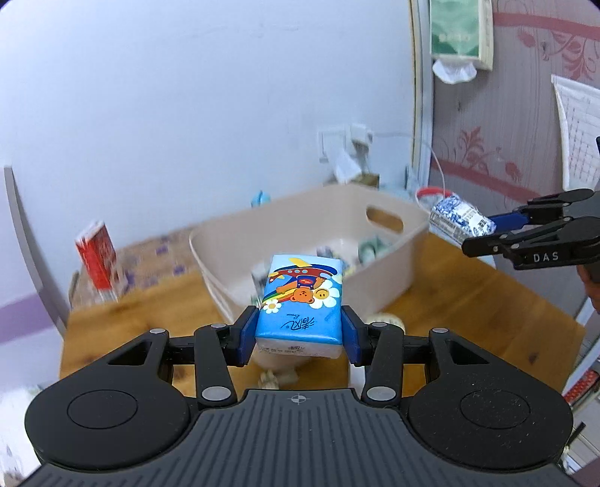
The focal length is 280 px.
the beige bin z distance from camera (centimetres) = 39.6
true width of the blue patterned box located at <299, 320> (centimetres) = 4.0
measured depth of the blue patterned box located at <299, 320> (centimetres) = 13.0
